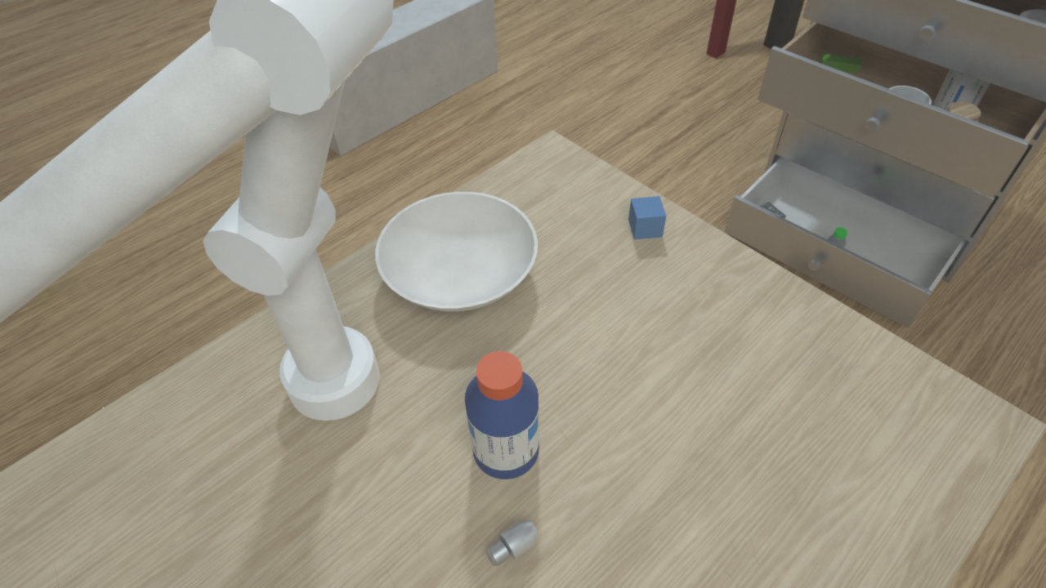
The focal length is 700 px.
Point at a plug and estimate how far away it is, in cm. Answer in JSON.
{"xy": [513, 542], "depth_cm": 47.0}
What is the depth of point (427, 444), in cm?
54.1
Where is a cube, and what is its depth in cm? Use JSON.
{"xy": [646, 217], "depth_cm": 65.8}
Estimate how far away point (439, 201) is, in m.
0.674
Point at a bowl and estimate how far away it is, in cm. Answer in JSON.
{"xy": [456, 251], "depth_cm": 66.9}
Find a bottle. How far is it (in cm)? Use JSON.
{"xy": [502, 416], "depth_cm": 46.1}
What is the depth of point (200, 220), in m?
1.993
